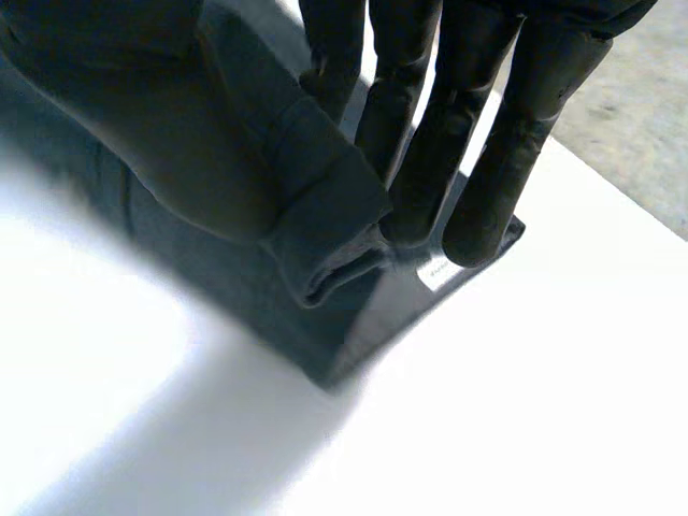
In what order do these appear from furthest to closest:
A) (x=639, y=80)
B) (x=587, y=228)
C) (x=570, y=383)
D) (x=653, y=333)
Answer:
(x=639, y=80) → (x=587, y=228) → (x=653, y=333) → (x=570, y=383)

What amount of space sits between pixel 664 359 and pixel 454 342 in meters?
0.234

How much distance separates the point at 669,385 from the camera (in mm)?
335

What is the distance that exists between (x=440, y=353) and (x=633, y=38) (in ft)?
1.912

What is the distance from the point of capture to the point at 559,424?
0.844 feet

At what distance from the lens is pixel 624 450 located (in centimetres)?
26.5

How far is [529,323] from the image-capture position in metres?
0.302

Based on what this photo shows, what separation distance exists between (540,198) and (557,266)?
12.1cm

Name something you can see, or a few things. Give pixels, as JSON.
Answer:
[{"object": "small white label", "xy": [440, 275]}]

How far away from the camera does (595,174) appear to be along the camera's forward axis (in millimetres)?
636

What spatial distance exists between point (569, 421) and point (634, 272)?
0.903 feet

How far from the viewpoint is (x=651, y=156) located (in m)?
0.603

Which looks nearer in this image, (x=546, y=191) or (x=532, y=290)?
(x=532, y=290)

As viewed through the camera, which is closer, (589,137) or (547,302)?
(547,302)

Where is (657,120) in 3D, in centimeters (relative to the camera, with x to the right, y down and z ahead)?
(44.3, -18.7, 58.6)

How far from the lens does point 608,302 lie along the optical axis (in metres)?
0.382

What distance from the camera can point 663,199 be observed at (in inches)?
24.15

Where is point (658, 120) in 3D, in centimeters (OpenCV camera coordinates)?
(44.4, -18.7, 58.5)
